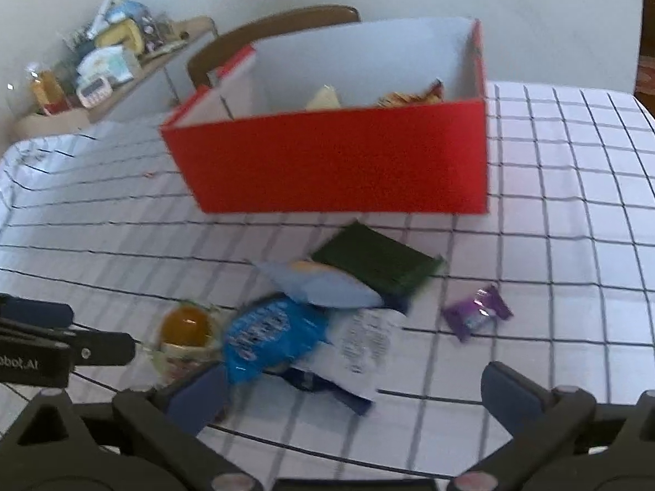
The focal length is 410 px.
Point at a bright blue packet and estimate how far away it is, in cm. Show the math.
Position in the image: (277, 331)
Endpoints: (224, 353), (321, 311)
Size in the image = √((321 − 224)² + (353 − 311)²) = 106 px
True size ≈ 6.7 cm
Depth = focal length × true size / size in the image = 410 × 6.7 / 106 = 25.9 cm
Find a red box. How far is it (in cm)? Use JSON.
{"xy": [247, 146], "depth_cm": 31.8}
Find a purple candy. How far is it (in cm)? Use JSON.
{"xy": [464, 316], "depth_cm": 26.6}
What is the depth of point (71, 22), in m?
0.853
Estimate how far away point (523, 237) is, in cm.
30.4
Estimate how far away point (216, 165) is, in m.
0.344
